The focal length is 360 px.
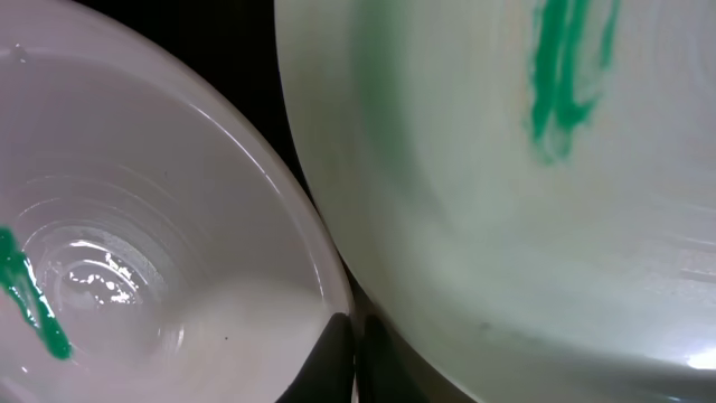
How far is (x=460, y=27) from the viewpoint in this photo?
0.245 feet

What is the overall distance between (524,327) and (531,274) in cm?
1.5

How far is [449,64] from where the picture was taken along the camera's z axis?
7.7 centimetres

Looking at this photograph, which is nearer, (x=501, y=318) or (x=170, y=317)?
(x=501, y=318)

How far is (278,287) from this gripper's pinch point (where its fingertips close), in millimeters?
26

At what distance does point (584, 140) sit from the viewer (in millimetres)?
78

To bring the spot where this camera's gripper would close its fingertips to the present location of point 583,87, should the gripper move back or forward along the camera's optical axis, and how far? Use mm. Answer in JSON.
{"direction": "back", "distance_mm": 20}

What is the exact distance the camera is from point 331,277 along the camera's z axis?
0.326 ft

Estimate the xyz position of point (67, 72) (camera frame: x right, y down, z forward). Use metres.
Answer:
(-0.076, -0.034, 0.095)

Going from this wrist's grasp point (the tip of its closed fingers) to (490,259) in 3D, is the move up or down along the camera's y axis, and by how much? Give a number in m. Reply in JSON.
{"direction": "up", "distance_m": 0.020}

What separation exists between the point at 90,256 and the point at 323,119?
0.306ft

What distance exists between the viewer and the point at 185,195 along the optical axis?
0.10 m

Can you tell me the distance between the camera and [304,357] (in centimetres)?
11.2

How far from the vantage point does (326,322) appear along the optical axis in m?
0.11

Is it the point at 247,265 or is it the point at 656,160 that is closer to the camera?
the point at 656,160

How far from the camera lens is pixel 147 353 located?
12.5 centimetres

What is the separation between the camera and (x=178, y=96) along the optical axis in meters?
0.09

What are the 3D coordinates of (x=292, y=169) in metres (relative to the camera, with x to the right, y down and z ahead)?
(-0.016, -0.008, 0.093)

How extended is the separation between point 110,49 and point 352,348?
0.10 meters

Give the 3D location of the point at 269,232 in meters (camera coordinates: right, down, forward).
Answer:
(-0.024, 0.009, 0.100)

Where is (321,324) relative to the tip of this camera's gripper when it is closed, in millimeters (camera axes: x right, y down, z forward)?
(-10, 1, 12)

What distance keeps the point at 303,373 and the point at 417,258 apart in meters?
0.04

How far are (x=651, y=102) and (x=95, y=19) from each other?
0.426 ft

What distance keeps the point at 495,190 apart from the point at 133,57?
9.5 centimetres

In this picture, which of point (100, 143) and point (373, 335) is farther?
point (100, 143)
